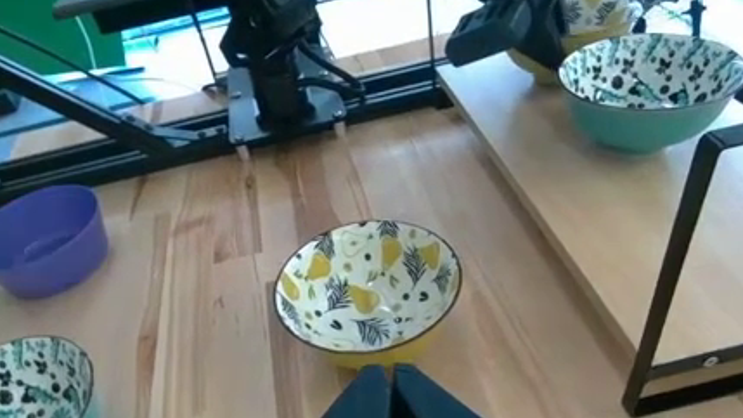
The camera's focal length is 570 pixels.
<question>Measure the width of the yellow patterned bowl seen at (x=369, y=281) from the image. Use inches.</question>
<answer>approx. 4.1 in</answer>
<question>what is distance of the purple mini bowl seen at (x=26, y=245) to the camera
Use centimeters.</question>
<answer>approx. 53.4 cm</answer>
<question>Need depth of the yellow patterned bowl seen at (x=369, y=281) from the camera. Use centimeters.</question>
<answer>approx. 41.0 cm</answer>
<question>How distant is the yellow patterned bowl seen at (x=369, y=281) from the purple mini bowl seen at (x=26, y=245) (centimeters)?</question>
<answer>approx. 34.3 cm</answer>
